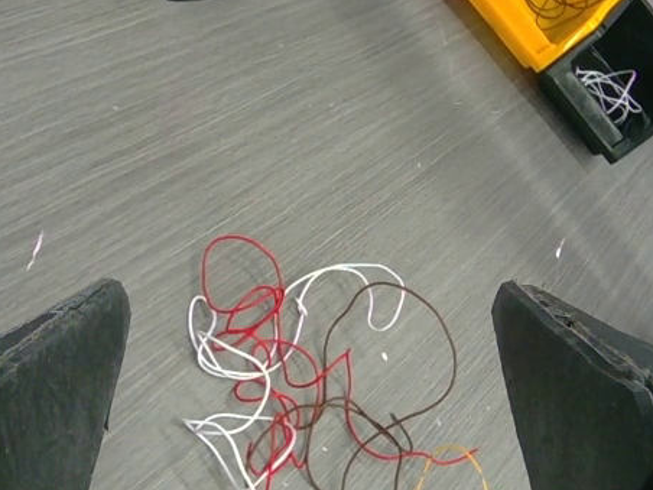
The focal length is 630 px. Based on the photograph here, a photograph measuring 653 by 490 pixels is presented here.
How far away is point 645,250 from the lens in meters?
0.651

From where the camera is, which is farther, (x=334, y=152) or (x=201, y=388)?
(x=334, y=152)

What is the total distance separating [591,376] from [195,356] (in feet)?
1.041

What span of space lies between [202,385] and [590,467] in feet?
1.019

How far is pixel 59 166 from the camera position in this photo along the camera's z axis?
1.268 ft

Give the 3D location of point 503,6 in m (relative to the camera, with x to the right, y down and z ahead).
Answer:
(0.177, -0.238, 0.610)

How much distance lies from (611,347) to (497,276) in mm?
446

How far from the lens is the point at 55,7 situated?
0.420 metres

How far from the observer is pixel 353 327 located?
44.8cm

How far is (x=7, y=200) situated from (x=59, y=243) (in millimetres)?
39

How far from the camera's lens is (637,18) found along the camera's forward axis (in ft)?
2.250

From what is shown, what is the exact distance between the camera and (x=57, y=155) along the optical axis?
38.7 cm

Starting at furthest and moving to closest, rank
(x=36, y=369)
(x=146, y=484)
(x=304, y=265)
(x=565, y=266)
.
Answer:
(x=565, y=266)
(x=304, y=265)
(x=146, y=484)
(x=36, y=369)

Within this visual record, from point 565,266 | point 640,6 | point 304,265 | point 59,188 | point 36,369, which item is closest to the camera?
point 36,369

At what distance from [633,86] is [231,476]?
60.1 centimetres

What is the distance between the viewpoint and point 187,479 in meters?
0.361

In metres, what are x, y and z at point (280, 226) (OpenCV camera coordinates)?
(-0.032, -0.014, 0.448)

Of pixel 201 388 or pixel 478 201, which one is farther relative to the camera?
pixel 478 201

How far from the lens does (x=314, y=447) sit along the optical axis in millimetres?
404

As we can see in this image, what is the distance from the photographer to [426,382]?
46.2cm

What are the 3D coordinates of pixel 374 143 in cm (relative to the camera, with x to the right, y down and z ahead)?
(4.1, -8.5, 51.8)

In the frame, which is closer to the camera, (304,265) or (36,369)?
(36,369)

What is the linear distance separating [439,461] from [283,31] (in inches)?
14.02
